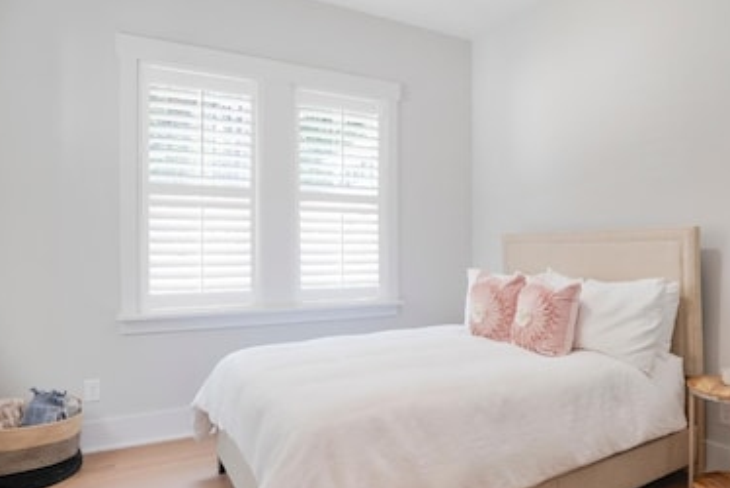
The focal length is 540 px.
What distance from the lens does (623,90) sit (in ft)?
9.91

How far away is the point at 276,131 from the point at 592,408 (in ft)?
8.84

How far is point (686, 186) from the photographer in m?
2.65

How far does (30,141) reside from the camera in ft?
10.9

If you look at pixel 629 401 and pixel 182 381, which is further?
pixel 182 381

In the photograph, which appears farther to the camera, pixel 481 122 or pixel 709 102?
pixel 481 122

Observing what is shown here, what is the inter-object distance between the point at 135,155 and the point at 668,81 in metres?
3.11

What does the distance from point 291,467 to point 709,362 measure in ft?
7.17

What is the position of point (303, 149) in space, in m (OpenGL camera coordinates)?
(-0.39, 0.66, -3.92)

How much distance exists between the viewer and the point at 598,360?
2309 mm

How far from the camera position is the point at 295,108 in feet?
12.7

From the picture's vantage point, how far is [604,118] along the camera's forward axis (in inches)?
124

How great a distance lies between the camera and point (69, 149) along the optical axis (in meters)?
3.39

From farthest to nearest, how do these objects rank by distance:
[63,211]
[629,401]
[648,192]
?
1. [63,211]
2. [648,192]
3. [629,401]

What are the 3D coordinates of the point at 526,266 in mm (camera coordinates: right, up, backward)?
(1138, -157, -3591)

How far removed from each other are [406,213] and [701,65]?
7.49 ft

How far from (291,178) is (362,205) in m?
0.56

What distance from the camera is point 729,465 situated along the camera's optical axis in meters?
2.39

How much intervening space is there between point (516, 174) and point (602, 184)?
0.85m

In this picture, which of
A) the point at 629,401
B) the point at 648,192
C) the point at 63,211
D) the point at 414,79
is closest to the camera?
the point at 629,401

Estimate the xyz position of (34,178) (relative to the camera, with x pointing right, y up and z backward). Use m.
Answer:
(-1.76, 0.35, -3.33)

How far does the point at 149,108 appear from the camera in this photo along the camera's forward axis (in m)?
3.55
